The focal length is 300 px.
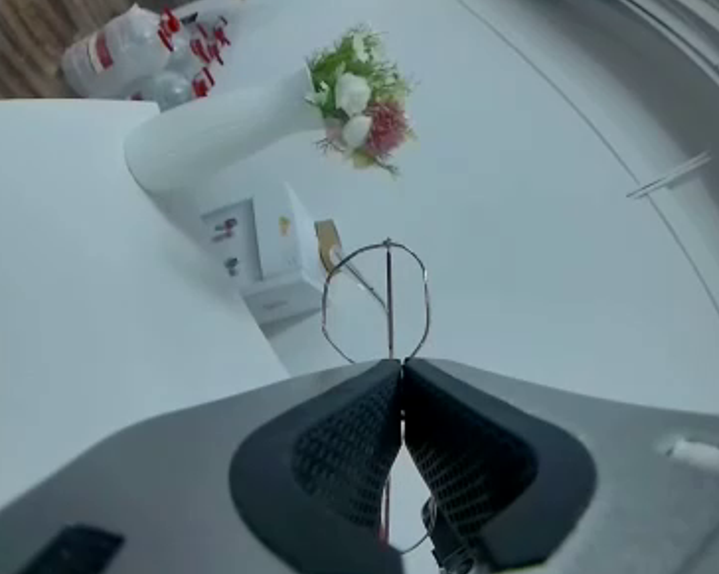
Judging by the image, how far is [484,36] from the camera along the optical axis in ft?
4.284

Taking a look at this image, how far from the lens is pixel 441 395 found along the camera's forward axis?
0.297 feet

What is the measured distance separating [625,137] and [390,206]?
1.242 meters

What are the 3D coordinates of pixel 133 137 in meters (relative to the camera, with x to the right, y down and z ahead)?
(-0.281, -0.161, 0.293)

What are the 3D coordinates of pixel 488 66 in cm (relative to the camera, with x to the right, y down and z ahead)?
(69.2, -118.7, 122.5)

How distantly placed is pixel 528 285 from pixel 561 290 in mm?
126

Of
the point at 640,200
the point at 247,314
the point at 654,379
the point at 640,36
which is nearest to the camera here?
the point at 247,314

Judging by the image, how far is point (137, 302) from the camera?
295 millimetres

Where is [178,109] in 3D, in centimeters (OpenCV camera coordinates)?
(-22.5, -19.6, 29.3)

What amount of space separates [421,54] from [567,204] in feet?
3.879

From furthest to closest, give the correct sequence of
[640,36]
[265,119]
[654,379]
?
[640,36], [654,379], [265,119]

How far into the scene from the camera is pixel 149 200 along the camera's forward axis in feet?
1.120

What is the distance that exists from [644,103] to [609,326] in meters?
1.370

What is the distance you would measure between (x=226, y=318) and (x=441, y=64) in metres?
1.618

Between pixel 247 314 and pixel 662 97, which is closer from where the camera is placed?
pixel 247 314

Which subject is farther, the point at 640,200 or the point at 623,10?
the point at 623,10

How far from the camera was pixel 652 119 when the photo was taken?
0.969 m

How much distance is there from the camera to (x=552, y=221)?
3.158ft

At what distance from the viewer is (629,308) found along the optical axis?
839 mm

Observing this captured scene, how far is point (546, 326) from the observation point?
0.890m

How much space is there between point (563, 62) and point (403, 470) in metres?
2.152

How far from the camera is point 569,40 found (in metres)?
1.207
